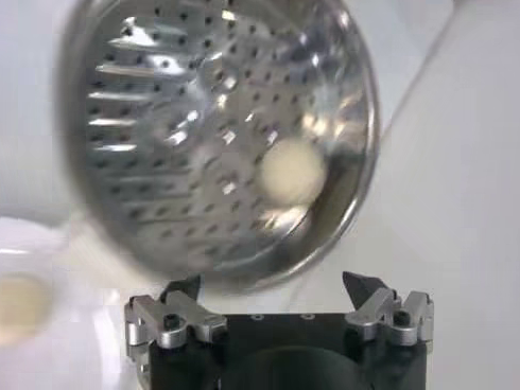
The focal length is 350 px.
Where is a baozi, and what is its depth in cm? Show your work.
Position in the image: (292, 171)
Opposite edges: (293, 138), (293, 206)
Span in pixels = 206 - 138 = 68 px
Physical span ~ 7.1 cm
Distance from the camera = focal length * physical span / span in pixels = 350 * 7.1 / 68 = 36.5 cm
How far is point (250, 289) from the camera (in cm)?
30.1
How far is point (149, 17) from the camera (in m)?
0.309
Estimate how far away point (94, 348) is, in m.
0.444
